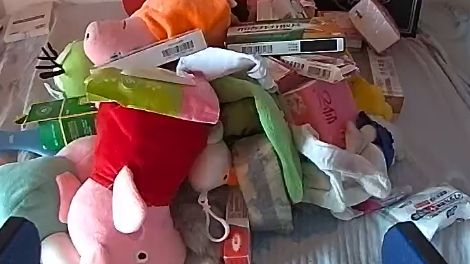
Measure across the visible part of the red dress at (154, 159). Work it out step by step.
Real span ≈ 10.0 cm
Edges: (96, 146), (190, 167)
Span in pixels = √((190 - 96)² + (167 - 146)²) = 96 px
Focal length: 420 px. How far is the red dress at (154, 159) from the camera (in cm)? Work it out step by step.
Distance = focal length × real span / span in pixels = 420 × 10.0 / 96 = 43.8 cm
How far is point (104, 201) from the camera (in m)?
0.396
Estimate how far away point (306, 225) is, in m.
0.469
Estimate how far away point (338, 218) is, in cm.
47.0
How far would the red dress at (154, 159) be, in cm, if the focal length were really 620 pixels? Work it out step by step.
Distance = focal length × real span / span in pixels = 620 × 10.0 / 96 = 64.6 cm
